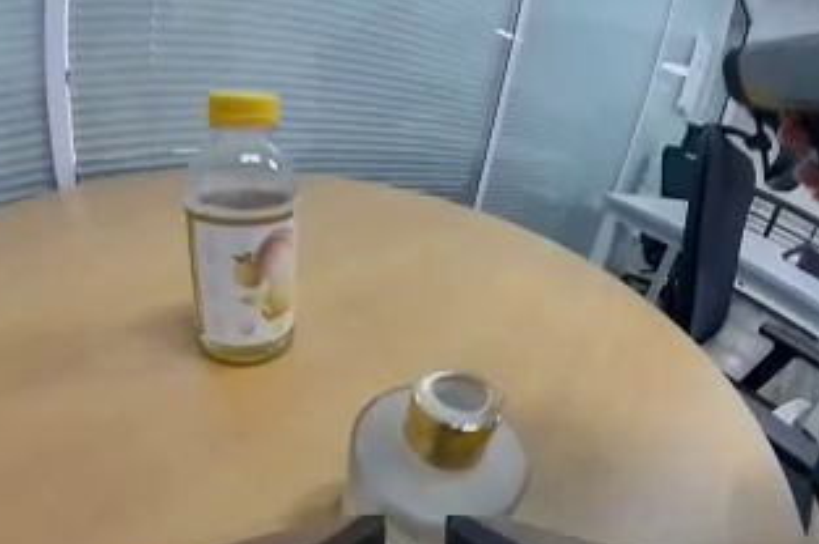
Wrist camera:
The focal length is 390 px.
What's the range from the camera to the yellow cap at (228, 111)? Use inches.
7.3
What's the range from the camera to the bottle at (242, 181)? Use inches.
8.1
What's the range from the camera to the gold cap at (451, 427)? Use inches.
4.5
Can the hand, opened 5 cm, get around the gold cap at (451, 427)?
Yes
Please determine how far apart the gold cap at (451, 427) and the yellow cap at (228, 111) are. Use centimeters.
19.7
